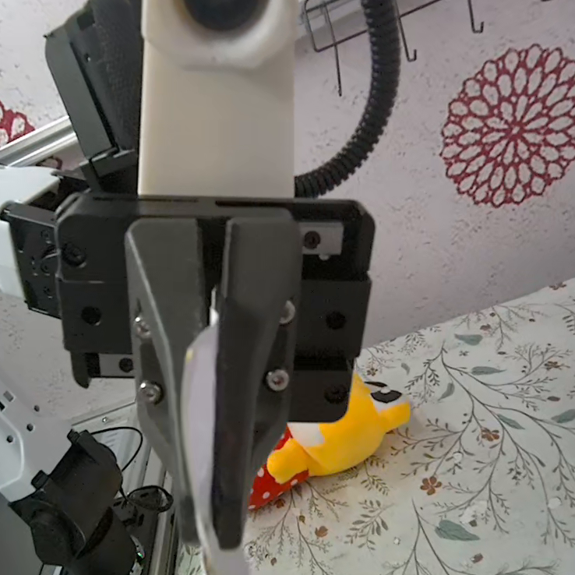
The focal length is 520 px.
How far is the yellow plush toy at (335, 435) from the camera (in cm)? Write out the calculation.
Actual size ≈ 13.7 cm
Endpoints: (274, 481), (394, 391)
Size in the image = √((394 - 274)² + (481 - 391)²) = 150 px
Distance = focal length · actual size / size in the image = 520 · 13.7 / 150 = 47.5 cm
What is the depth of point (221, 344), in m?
0.117
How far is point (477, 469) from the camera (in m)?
0.463
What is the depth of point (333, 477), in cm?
52.4
